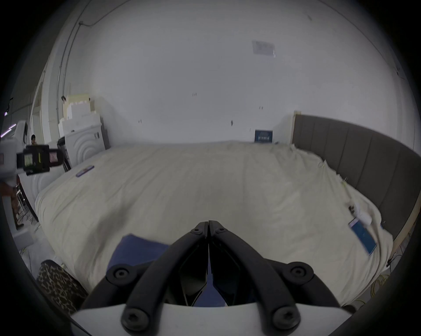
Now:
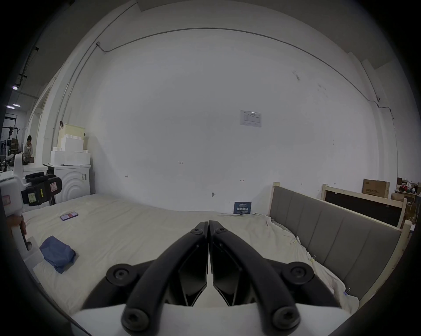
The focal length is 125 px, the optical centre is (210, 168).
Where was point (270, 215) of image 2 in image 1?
[294, 142]
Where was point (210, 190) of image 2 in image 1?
[229, 119]
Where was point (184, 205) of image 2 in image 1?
[202, 137]
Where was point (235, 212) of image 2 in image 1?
[257, 140]
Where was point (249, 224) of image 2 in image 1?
[273, 149]
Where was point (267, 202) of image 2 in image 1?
[288, 132]
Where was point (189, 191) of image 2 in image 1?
[207, 122]
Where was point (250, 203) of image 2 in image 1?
[271, 132]
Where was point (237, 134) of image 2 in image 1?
[252, 62]
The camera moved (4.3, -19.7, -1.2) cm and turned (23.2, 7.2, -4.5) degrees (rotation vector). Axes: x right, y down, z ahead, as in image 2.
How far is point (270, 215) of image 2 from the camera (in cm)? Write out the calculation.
In image 1: (294, 142)
Lens distortion: too large to triangulate
Depth by eye ≈ 102.7 cm
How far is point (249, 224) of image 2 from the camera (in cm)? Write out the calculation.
In image 1: (273, 149)
Lens distortion: too large to triangulate
Depth by eye ≈ 88.0 cm
